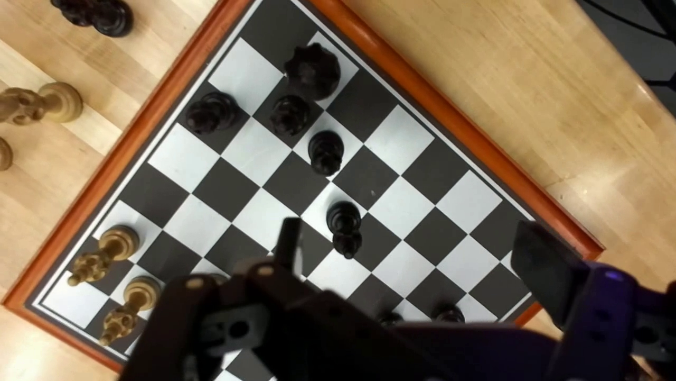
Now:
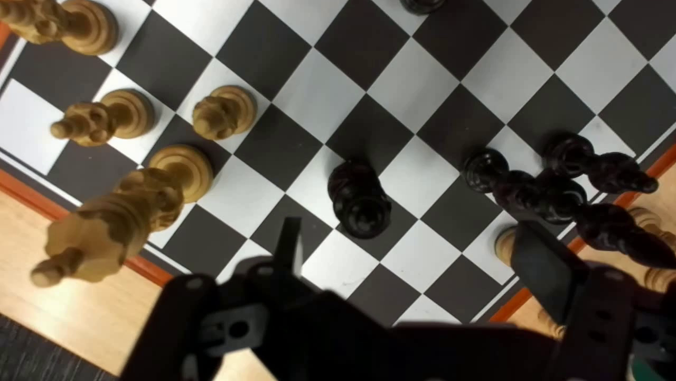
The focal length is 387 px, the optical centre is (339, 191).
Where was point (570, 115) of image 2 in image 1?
[449, 293]
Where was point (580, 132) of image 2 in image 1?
[457, 304]
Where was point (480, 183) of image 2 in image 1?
hidden
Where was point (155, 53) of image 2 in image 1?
[164, 254]
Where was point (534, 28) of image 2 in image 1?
[420, 242]
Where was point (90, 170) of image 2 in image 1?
hidden
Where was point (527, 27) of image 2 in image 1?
[416, 241]
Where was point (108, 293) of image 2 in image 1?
out of view
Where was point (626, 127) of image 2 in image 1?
[490, 301]
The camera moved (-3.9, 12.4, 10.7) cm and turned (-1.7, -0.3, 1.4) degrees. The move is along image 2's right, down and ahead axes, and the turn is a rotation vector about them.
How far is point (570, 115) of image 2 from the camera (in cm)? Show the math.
Match in image 1: (449, 293)
Lens distortion: small
Corrected for the turn = (449, 293) rotated by (1.7, 0.3, -1.4) degrees = (453, 278)
Shift in y = 278 − 115 = 163 px
Pixels from centre = 278 − 191 = 87 px
Depth = (focal length × move down − pixels from centre × move ahead) / shift = (387 × 12.4 − 87 × 10.7) / 163 = (4798.8 − 930.9) / 163 = 3867.9 / 163 = 23.7 cm
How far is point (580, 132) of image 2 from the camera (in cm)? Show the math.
Match in image 1: (457, 304)
Lens distortion: small
Corrected for the turn = (457, 304) rotated by (1.7, 0.3, -1.4) degrees = (461, 289)
Shift in y = 289 − 132 = 157 px
Pixels from centre = 289 − 191 = 98 px
Depth = (focal length × move down − pixels from centre × move ahead) / shift = (387 × 12.4 − 98 × 10.7) / 157 = (4798.8 − 1048.6) / 157 = 3750.2 / 157 = 23.9 cm
